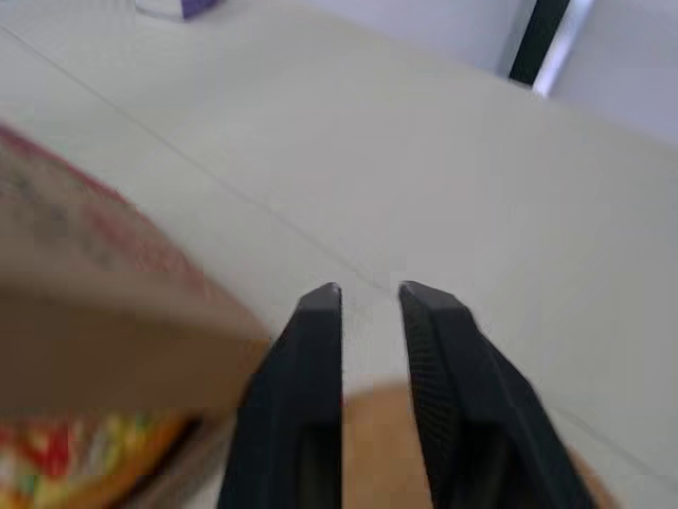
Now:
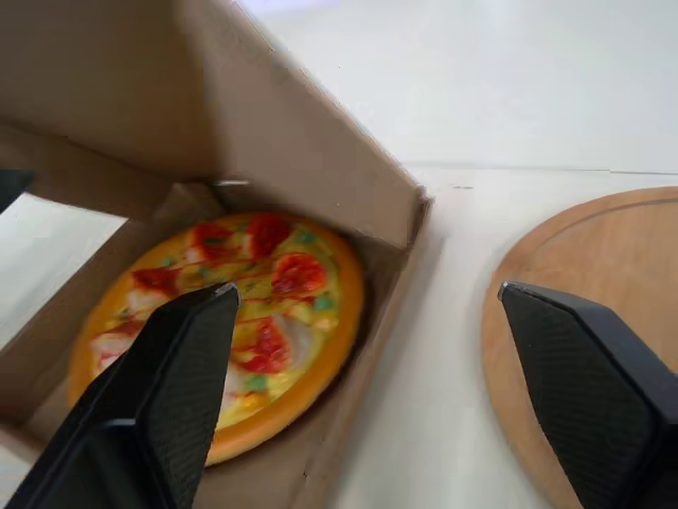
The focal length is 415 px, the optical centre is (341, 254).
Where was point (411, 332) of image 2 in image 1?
[214, 476]
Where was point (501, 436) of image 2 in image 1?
out of view
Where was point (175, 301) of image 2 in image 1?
on the gripper
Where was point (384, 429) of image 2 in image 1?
out of view
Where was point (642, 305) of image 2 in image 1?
out of view
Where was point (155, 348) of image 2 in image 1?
on the gripper
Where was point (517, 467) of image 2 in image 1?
out of view
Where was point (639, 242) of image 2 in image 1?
hidden
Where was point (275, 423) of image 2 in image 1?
out of view
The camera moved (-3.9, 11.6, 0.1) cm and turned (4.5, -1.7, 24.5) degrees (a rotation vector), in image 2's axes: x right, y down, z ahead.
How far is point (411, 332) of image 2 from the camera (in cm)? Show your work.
In image 1: (214, 476)
Lens distortion: small
Without the rotation = (214, 476) rotated by (-4.5, 1.7, -24.5) degrees = (336, 550)
Disparity in y = 550 - 332 = 218 px
Pixels from centre = 550 - 254 = 296 px
Depth = (focal length · move down - pixels from centre · move ahead) / disparity = (415 · 11.6 - 296 · 0.1) / 218 = (4814 - 29.6) / 218 = 4784.4 / 218 = 21.9 cm
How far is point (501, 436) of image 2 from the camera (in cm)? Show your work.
In image 1: out of view, so can't triangulate
Depth by eye ≈ 17.1 cm
